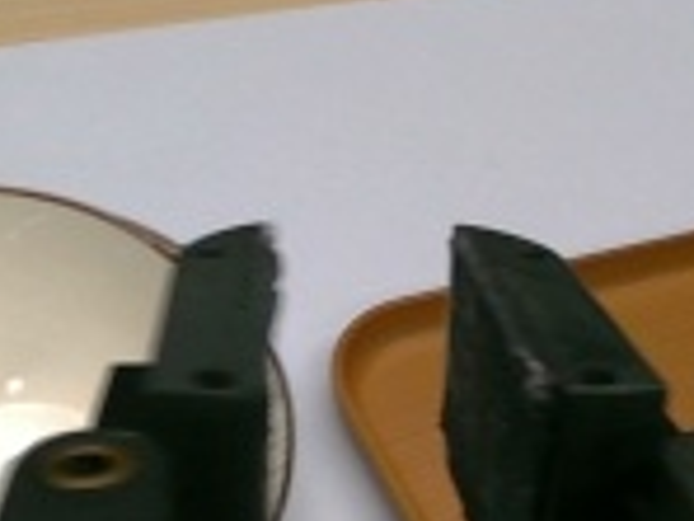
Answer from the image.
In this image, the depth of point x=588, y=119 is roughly 435 mm.
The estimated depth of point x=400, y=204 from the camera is 376 mm.
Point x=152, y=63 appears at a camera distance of 438 mm.
